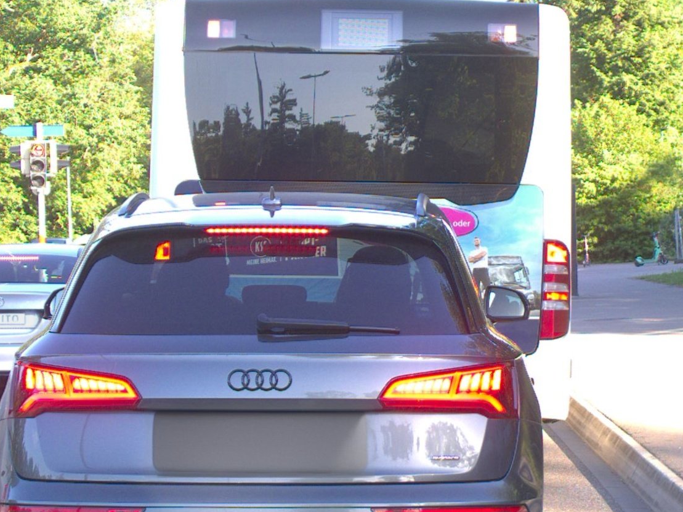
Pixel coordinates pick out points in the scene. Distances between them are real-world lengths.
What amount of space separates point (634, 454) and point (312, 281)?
7184 millimetres

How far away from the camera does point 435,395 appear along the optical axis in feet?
21.7

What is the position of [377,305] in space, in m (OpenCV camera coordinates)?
(0.11, 0.16, 6.70)

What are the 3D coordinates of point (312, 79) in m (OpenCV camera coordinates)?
(-0.17, -1.03, 12.38)

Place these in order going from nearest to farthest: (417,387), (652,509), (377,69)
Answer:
(417,387)
(652,509)
(377,69)

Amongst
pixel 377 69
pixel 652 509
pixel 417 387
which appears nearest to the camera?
pixel 417 387

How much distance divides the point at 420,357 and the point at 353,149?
5.74 metres

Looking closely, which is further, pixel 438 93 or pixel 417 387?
pixel 438 93

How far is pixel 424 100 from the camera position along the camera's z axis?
12.3 metres

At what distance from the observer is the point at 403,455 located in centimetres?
656

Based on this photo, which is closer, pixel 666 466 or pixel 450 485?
pixel 450 485

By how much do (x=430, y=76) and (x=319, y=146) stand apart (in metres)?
0.76

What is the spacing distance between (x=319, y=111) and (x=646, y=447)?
2.99 m

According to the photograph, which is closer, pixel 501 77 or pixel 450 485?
pixel 450 485

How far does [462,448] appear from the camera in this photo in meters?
6.55

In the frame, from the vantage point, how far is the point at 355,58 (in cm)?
1235

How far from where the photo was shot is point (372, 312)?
21.8 feet

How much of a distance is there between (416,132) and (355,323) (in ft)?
18.6

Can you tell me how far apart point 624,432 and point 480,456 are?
776cm

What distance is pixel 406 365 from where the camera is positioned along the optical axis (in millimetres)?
6674

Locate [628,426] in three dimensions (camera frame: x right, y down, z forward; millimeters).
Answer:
(1985, 1173, 14546)

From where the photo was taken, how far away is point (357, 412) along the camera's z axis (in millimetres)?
6545

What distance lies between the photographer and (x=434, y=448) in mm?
6627
